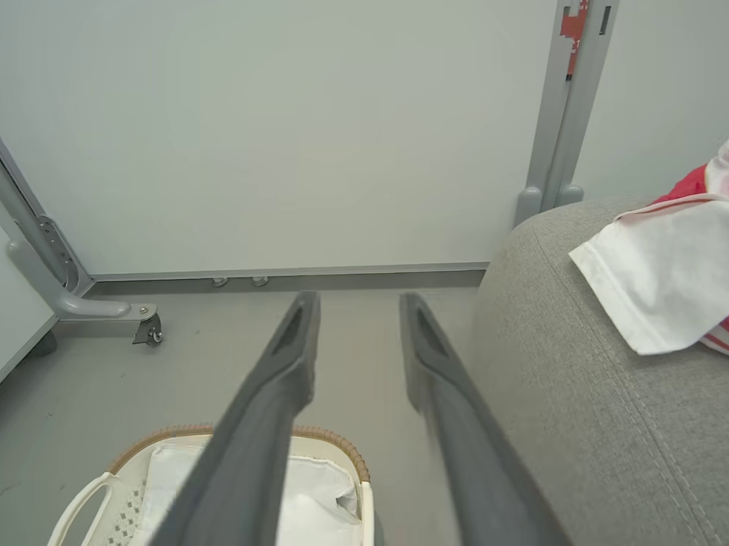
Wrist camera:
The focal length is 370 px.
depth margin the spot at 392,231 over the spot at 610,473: 53.6 cm.
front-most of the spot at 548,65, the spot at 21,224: The spot at 548,65.
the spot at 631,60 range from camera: 56.6 cm.
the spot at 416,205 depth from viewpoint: 71.8 cm.
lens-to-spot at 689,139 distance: 62.0 cm.
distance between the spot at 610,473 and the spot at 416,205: 56.2 cm.
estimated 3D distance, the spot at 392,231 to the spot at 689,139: 51.0 cm.
